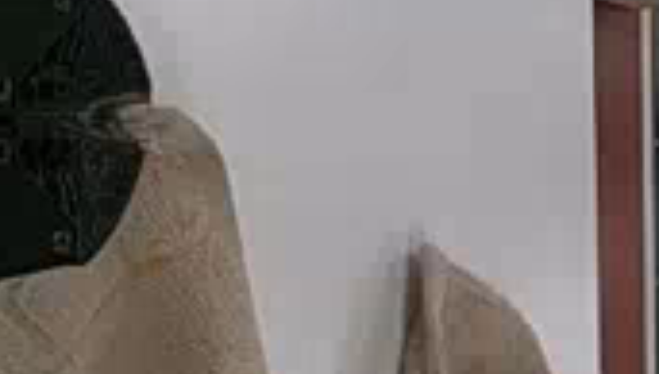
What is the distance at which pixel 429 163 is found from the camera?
1.313 ft

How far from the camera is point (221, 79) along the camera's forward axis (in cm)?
30.0

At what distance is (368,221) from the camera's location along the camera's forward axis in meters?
0.36

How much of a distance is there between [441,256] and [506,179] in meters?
0.09

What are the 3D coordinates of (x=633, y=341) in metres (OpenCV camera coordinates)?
(1.053, 0.533, 2.829)

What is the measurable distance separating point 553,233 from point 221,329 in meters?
0.30

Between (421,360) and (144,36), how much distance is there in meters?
0.19

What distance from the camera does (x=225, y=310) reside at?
0.26 meters

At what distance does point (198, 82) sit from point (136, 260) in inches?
2.76

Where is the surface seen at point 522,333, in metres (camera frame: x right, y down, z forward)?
(0.099, 0.075, 0.427)

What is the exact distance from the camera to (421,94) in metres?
0.40

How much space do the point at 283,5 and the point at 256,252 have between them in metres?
0.09

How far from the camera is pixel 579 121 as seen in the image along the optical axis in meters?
0.53

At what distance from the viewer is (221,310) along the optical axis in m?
0.26

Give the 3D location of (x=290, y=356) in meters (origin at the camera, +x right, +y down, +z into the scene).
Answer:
(-0.014, 0.065, 0.331)

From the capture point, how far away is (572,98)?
52.5cm

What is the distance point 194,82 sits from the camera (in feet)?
0.95

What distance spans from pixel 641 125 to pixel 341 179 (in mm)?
2766
